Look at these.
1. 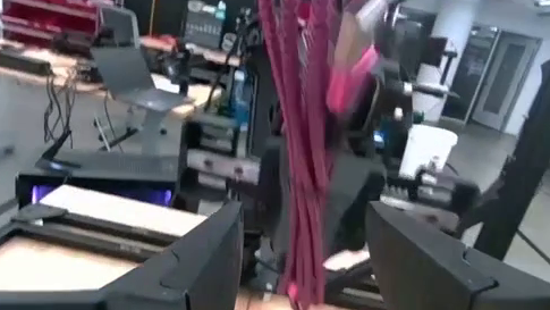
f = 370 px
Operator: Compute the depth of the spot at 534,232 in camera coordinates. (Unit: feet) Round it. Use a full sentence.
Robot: In this image, the depth of the spot at 534,232 is roughly 10 ft.
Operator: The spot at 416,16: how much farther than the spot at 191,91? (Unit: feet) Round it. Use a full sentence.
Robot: Along the viewing axis, the spot at 416,16 lies beyond the spot at 191,91 by 8 ft.
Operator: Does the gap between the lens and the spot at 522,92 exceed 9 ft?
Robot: Yes.
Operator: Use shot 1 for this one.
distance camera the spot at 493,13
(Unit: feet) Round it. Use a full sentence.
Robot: The camera sees the spot at 493,13 at a depth of 15 ft.
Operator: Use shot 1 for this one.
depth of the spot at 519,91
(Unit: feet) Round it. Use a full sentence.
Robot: Seen from the camera, the spot at 519,91 lies at a depth of 16 ft.
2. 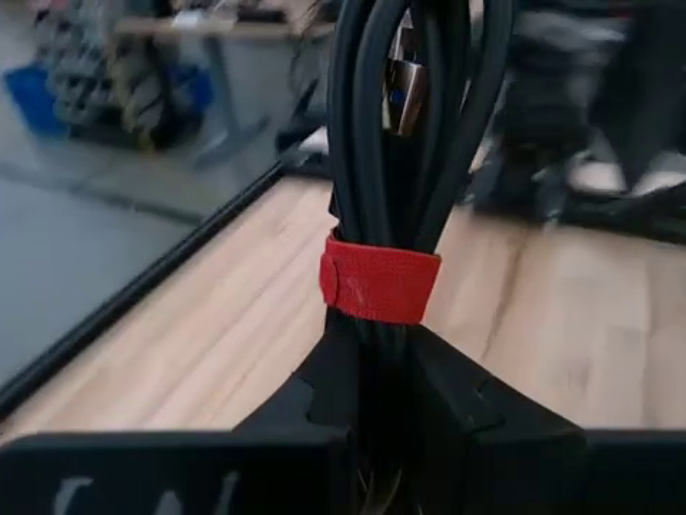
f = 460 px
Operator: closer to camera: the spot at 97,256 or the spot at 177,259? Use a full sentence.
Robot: Between the spot at 97,256 and the spot at 177,259, the one more in the foreground is the spot at 177,259.
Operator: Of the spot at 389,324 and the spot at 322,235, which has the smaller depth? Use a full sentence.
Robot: The nearer to the camera, of the spot at 389,324 and the spot at 322,235, is the spot at 389,324.
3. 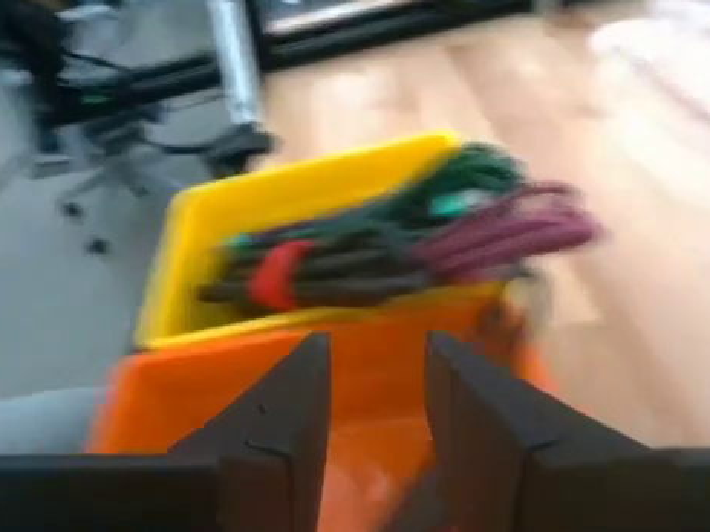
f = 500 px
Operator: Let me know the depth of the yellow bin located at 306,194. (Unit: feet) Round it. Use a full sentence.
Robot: The yellow bin located at 306,194 sits 1 ft from the camera.
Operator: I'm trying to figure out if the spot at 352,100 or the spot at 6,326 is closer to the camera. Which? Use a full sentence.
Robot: In the comparison between the spot at 352,100 and the spot at 6,326, the closer to the camera is the spot at 352,100.
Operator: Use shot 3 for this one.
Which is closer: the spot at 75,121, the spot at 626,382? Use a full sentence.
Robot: The spot at 75,121 and the spot at 626,382 differ in depth, and the closer of them is the spot at 626,382.
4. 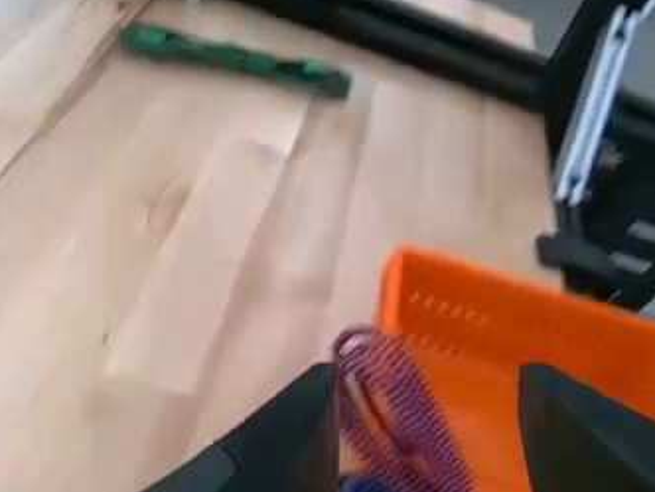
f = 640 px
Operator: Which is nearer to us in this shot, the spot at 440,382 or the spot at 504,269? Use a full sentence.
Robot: Of the spot at 504,269 and the spot at 440,382, the one nearer the lens is the spot at 440,382.
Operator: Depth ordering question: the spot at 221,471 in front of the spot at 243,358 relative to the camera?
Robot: Yes.
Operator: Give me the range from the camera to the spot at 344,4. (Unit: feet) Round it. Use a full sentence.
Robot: The distance between the lens and the spot at 344,4 is 2 ft.
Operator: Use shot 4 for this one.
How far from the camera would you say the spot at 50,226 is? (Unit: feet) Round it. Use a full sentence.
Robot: The camera sees the spot at 50,226 at a depth of 1 ft.
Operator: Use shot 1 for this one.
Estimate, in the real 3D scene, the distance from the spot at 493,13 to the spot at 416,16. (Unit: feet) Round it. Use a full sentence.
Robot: A string stretched from the spot at 493,13 to the spot at 416,16 would measure 3 ft.
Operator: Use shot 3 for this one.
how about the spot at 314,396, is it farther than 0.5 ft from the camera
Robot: No.
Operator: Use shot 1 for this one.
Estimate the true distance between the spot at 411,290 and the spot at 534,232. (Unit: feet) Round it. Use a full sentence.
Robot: From the spot at 411,290 to the spot at 534,232 it is 12 ft.
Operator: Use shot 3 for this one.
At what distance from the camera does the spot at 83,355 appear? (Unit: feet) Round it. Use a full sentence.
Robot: The image puts the spot at 83,355 at a depth of 5 ft.
